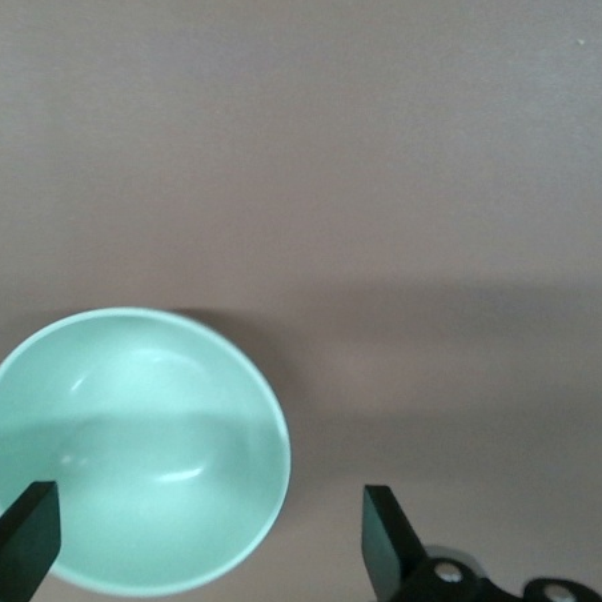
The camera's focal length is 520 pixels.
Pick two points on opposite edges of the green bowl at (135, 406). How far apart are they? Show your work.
True size ≈ 13.2 cm
Edges: (21, 343), (247, 555)
Apparent size = √((247 - 21)² + (555 - 343)²) = 310 px
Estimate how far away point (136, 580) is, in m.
0.239
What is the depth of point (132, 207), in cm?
24.6
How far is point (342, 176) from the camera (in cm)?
24.1
